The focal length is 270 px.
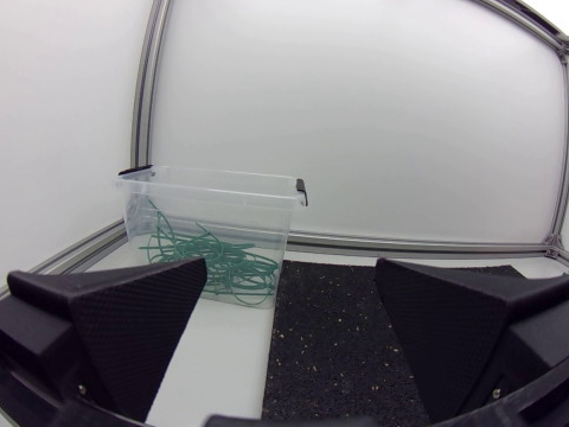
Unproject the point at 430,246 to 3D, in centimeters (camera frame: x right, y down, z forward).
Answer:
(36.9, 8.8, 60.7)

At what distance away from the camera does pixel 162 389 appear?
0.210 meters

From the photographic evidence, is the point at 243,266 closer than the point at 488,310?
No

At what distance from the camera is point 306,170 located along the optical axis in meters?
0.611

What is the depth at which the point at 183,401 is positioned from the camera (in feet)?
0.664

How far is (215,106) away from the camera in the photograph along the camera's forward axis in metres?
0.576

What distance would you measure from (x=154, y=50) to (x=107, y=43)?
149 mm

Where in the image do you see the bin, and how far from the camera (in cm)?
[218, 195], 32.3 cm

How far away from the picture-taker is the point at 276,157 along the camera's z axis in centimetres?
60.5

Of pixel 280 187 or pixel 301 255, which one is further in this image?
pixel 301 255

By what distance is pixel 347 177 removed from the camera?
0.611 metres

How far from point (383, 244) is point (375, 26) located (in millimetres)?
531

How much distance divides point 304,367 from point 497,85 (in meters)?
0.820

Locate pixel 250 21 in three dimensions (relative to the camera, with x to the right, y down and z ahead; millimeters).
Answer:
(-83, -448, 514)

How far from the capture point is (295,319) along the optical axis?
0.346m

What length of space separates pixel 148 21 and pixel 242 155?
42.9cm

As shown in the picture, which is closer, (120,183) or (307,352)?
(307,352)

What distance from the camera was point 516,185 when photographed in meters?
0.594
